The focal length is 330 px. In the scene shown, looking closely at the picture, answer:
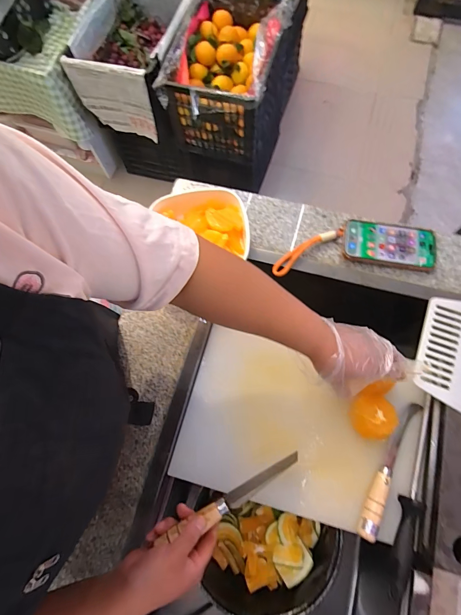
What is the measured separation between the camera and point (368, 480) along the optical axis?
46.5 centimetres

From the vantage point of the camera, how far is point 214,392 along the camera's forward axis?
50.1 cm

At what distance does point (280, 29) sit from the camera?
111.2cm

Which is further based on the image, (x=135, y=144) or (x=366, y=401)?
(x=135, y=144)

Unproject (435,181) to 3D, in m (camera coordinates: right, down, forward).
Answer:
(1.024, -0.629, 1.624)

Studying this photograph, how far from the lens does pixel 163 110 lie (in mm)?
1192

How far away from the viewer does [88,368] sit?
0.252 metres

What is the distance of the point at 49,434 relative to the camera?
0.719ft

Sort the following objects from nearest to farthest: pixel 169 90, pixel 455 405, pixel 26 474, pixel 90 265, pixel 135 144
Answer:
pixel 26 474
pixel 90 265
pixel 455 405
pixel 169 90
pixel 135 144

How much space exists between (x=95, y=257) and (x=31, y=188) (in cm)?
6.1

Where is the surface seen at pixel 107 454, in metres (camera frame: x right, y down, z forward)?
(-0.107, 0.128, 0.284)

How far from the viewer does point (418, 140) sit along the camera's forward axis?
1653 millimetres

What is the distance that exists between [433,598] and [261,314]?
1.309 ft

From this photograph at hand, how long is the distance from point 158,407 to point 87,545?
7.80 inches

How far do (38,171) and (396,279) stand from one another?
0.518m

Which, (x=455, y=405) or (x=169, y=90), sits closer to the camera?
(x=455, y=405)

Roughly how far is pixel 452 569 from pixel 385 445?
15.1cm

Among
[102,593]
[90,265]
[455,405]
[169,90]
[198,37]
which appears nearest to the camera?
[90,265]

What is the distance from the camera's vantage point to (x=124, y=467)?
466 mm

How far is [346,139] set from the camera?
169.6 centimetres

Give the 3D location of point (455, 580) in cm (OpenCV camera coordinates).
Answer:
(27.5, 33.2, 39.7)

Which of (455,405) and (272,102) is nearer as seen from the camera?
(455,405)

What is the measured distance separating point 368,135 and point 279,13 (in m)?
0.796
